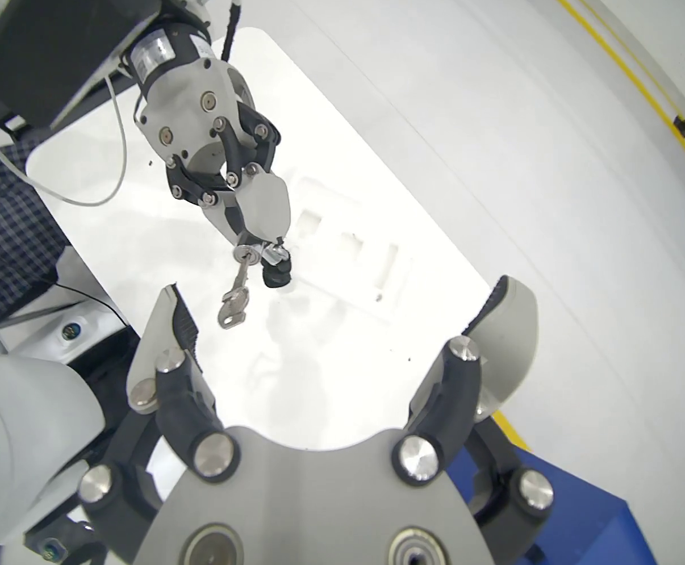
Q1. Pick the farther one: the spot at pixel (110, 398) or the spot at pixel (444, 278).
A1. The spot at pixel (110, 398).

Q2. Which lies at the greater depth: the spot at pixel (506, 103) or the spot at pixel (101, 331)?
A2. The spot at pixel (506, 103).

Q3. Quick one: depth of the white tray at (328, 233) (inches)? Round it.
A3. 21 inches.

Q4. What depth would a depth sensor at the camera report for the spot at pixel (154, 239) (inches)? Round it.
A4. 19 inches.

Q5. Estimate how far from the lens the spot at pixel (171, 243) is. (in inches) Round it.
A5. 19 inches.

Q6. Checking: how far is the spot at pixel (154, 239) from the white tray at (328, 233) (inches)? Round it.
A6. 13 inches.

